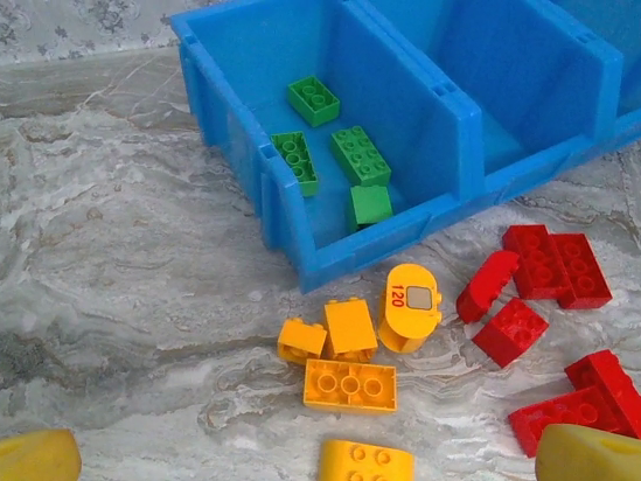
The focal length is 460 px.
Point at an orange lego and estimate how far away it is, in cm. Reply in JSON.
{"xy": [361, 469], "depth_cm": 29.5}
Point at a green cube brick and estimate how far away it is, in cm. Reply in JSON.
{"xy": [291, 146], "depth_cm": 42.6}
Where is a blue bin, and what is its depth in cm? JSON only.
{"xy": [460, 117], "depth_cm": 32.6}
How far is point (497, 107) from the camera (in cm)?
47.9
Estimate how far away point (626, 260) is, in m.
0.41
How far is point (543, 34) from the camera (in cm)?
40.2
